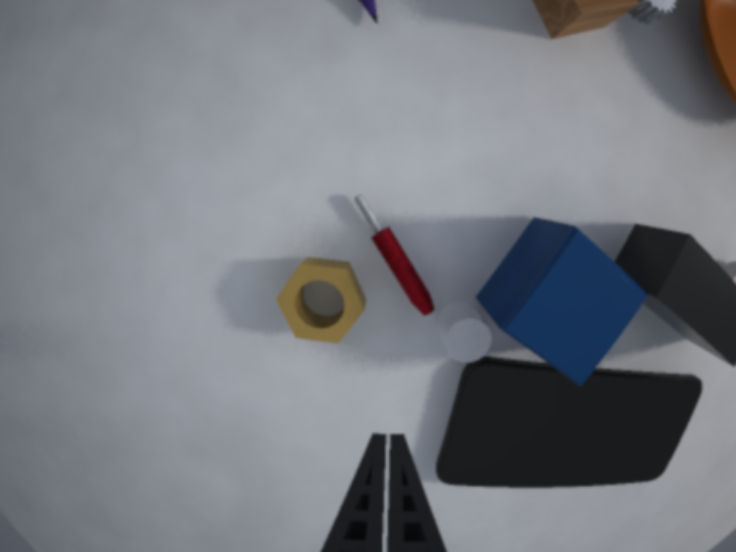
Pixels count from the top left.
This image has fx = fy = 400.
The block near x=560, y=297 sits 13 cm from the camera.
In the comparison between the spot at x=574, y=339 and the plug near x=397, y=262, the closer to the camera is the spot at x=574, y=339.
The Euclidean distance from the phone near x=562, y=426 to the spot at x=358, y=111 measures 18 cm.
